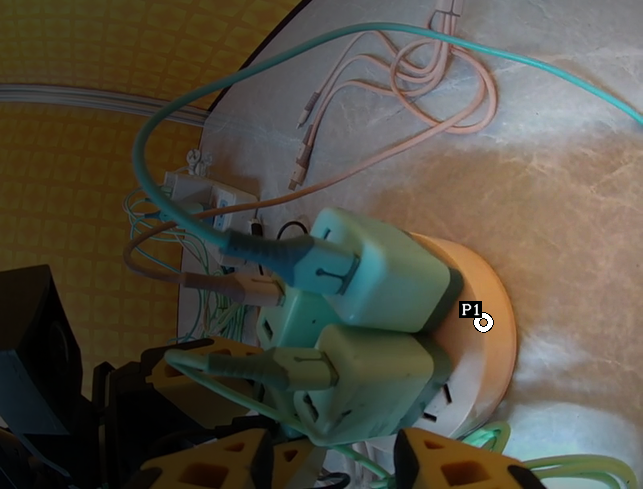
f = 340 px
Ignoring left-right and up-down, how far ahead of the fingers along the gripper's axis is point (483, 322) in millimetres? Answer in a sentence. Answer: Along where the gripper points, the separation between its tips and point (483, 322) is 30 millimetres.
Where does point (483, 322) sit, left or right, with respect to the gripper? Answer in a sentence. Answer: Relative to the end effector, point (483, 322) falls on the right.
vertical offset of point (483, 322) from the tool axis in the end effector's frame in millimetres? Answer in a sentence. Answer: The TCP, moving up or down in the tool frame to center on point (483, 322), needs to go 16 millimetres up.
